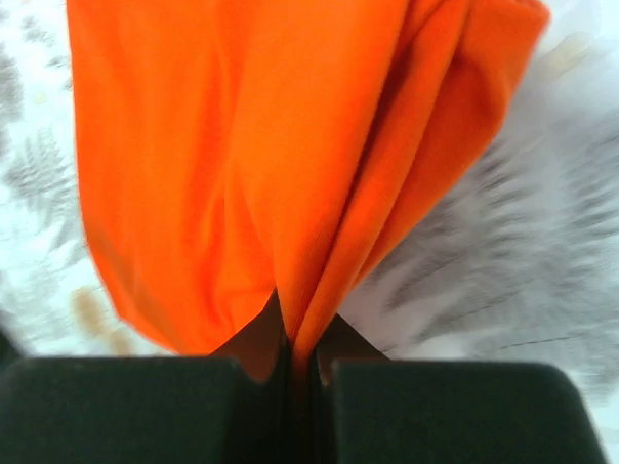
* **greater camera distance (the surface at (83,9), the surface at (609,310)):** surface at (83,9)
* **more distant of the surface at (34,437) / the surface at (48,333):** surface at (48,333)
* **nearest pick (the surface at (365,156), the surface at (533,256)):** surface at (365,156)
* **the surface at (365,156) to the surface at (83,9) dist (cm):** 20.8
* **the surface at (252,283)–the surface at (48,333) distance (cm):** 28.7
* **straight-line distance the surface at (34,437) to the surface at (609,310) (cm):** 16.3
